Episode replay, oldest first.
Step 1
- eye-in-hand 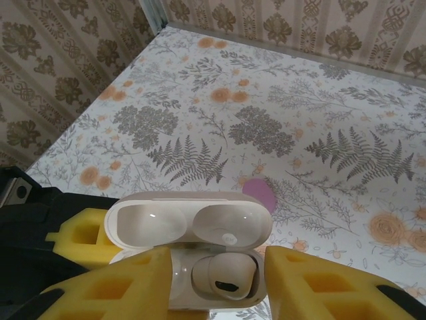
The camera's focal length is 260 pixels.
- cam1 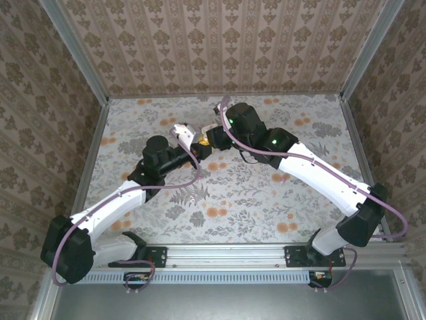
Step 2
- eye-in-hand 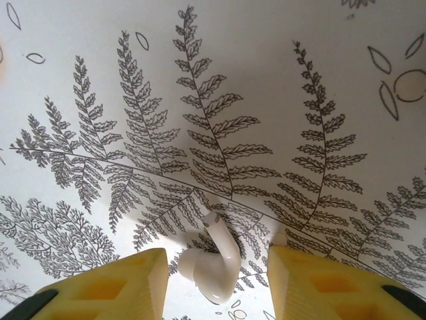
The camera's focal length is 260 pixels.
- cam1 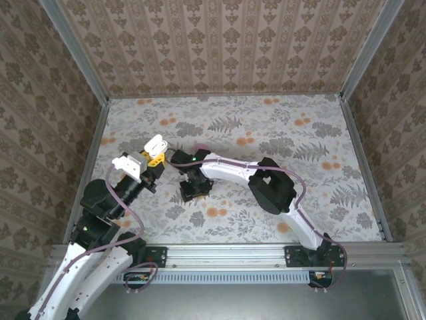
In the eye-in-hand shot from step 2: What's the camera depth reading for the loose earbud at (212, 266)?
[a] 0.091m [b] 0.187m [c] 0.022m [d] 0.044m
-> a
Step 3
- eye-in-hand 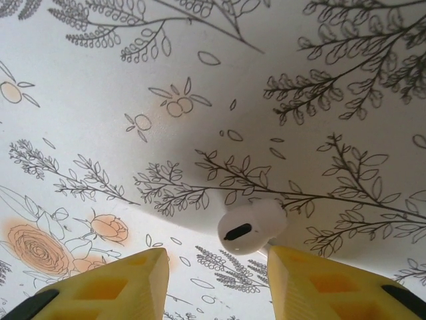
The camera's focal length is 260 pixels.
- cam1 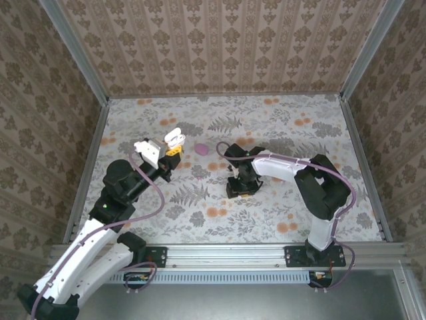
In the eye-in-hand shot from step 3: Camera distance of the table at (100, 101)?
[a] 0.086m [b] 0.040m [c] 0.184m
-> a
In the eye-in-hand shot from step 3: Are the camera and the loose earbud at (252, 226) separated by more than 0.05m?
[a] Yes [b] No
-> a
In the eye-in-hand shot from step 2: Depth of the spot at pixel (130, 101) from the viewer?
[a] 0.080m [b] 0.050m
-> a
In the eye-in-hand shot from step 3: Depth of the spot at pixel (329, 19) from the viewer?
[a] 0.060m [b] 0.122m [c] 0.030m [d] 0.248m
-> a
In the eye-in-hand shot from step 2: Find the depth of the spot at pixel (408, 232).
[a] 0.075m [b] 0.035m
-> a
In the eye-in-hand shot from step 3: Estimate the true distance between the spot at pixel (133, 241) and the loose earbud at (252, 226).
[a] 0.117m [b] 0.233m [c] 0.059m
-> c
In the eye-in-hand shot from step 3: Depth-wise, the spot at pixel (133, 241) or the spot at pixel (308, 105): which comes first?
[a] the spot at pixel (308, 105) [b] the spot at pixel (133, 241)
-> a
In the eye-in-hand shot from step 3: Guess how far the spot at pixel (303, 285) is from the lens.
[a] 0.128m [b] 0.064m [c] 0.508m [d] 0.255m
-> b
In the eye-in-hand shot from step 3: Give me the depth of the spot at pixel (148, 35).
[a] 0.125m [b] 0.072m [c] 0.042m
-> b
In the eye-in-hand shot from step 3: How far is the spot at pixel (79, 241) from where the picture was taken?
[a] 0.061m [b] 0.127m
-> b
